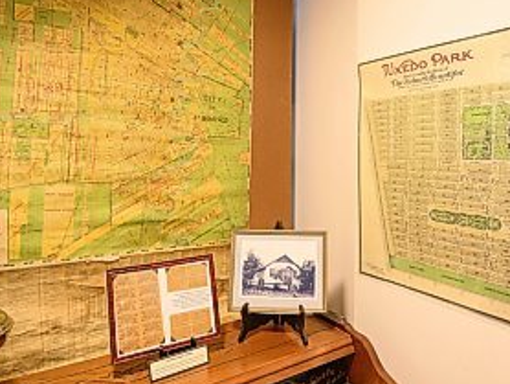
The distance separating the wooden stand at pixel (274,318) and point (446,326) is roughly 0.411 metres.
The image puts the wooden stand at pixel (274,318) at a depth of 1.216 metres.
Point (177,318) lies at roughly 1.059 metres from the camera.
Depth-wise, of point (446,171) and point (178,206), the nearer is point (446,171).
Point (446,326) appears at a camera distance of 1.022 metres.
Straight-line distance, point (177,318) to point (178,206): 0.269 metres.
